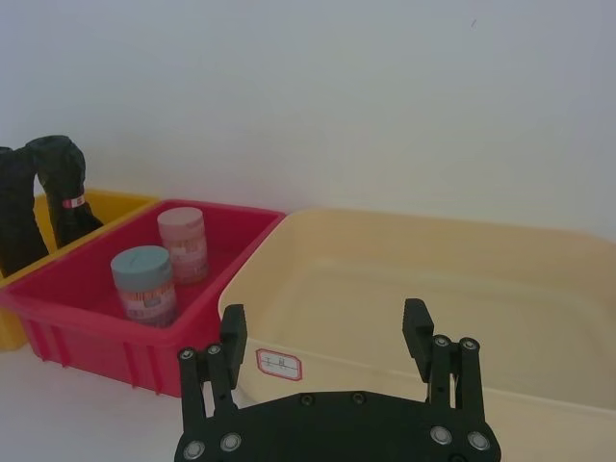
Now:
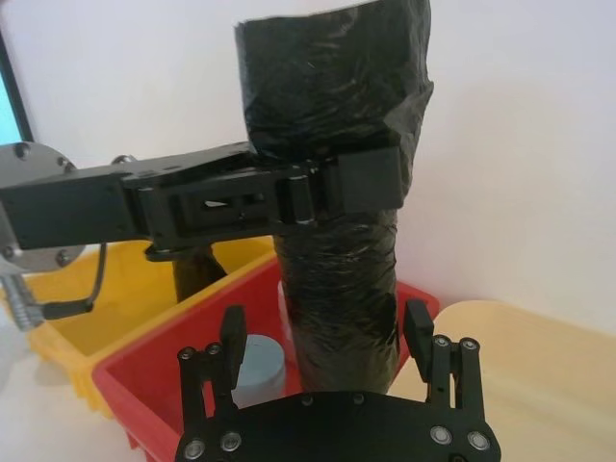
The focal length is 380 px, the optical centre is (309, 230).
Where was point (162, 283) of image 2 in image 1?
hidden
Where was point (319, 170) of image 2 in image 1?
moved
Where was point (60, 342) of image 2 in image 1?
out of view
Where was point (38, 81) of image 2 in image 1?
out of view
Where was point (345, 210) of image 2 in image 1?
moved
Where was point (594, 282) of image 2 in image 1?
[379, 178]
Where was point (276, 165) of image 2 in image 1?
moved
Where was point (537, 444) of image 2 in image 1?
[359, 292]
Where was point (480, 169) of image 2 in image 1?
[298, 109]
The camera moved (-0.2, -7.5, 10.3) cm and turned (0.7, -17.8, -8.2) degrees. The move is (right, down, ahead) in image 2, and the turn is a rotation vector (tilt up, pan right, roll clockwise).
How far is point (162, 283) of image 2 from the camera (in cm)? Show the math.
In image 1: hidden, so can't triangulate
Depth ≈ 48.2 cm
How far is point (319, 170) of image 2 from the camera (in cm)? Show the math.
In image 1: it moved, so can't triangulate
Depth ≈ 12.2 cm
